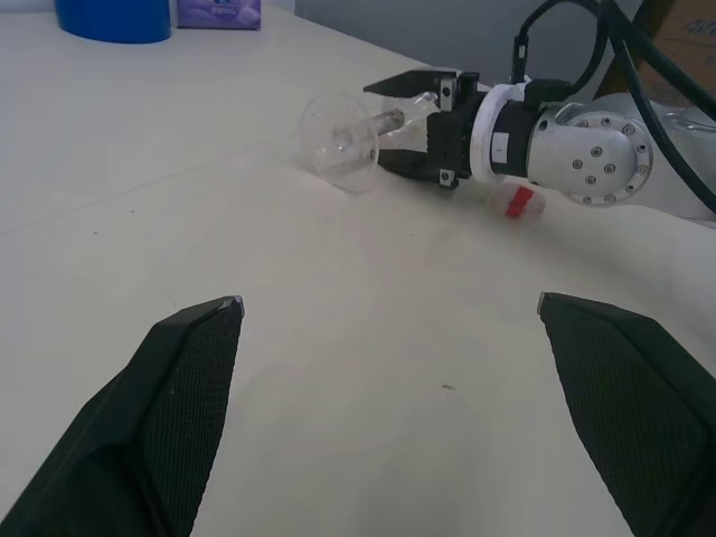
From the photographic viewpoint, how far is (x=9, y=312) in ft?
0.62

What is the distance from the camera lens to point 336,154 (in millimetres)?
323

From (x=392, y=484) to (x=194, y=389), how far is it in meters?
0.11

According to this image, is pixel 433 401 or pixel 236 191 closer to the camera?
pixel 433 401

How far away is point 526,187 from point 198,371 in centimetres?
32.4

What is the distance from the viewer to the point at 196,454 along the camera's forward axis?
7.3 cm

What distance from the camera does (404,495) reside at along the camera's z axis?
0.524ft

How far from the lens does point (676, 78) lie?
0.23 metres

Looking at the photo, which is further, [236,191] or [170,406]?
[236,191]

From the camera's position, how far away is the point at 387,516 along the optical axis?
6.00 inches

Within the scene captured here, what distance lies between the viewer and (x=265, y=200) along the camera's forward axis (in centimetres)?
29.3

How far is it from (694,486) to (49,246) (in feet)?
0.86

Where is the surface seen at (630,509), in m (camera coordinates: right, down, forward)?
(0.044, 0.039, 0.071)

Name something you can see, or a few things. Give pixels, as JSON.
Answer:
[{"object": "wine glass", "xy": [341, 140]}]

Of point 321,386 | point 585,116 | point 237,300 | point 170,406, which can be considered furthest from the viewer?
point 585,116

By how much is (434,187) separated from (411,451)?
22.5 centimetres

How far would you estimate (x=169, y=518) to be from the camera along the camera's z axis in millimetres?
64

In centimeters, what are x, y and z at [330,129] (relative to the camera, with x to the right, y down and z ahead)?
(-2.0, -10.1, 31.7)
